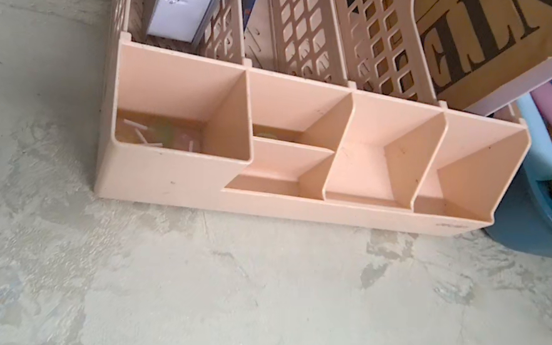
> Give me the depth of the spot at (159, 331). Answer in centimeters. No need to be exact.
27 centimeters, roughly.
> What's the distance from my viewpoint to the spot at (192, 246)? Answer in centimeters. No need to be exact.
31 centimeters, roughly.
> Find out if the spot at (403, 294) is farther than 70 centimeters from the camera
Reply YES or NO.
NO
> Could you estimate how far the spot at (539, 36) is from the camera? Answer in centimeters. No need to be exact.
Estimated at 31 centimeters.
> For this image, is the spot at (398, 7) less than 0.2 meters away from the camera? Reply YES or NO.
NO
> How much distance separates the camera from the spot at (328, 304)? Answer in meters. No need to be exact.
0.34 meters.
